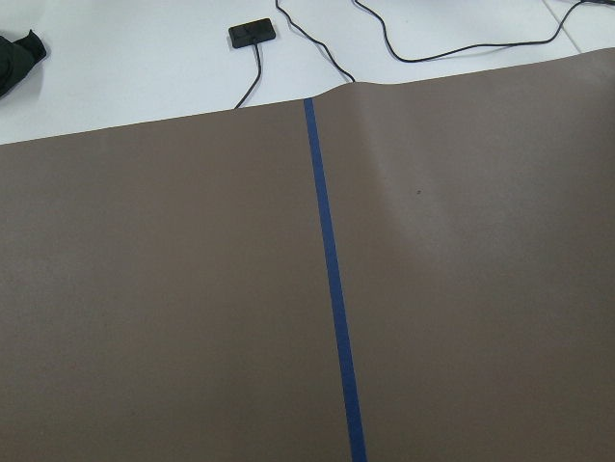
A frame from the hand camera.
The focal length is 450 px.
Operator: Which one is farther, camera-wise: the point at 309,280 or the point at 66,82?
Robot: It's the point at 66,82.
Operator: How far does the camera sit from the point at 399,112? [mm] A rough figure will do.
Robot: Approximately 478 millimetres.
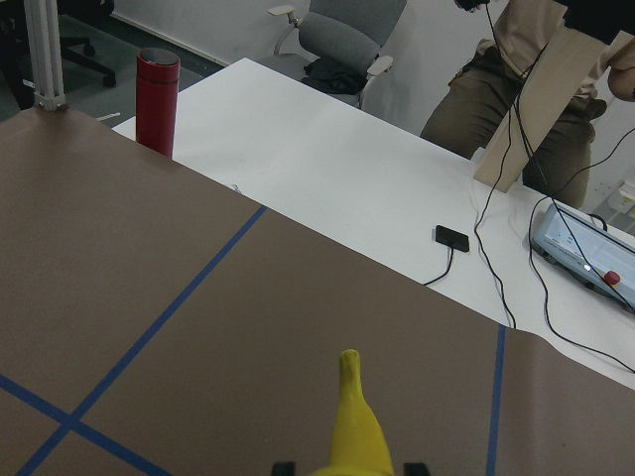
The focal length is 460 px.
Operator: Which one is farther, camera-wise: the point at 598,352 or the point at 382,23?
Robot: It's the point at 382,23.
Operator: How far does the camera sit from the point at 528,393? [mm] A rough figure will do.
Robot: Approximately 602 millimetres.
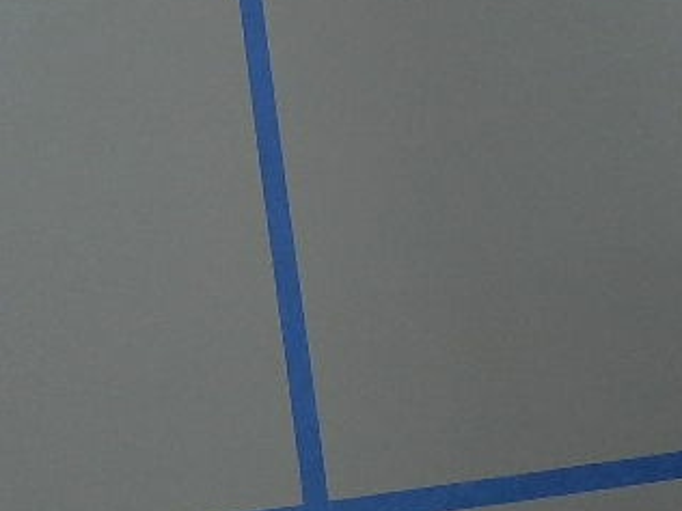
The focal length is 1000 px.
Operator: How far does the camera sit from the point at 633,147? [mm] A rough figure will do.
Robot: Approximately 415 millimetres.
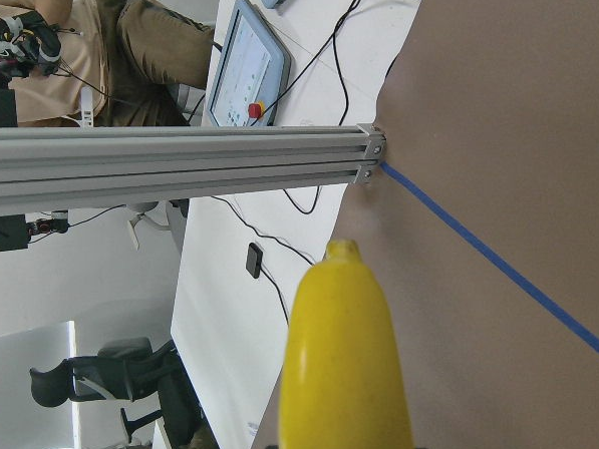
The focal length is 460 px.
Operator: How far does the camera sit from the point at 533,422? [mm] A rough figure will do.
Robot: Approximately 428 millimetres.
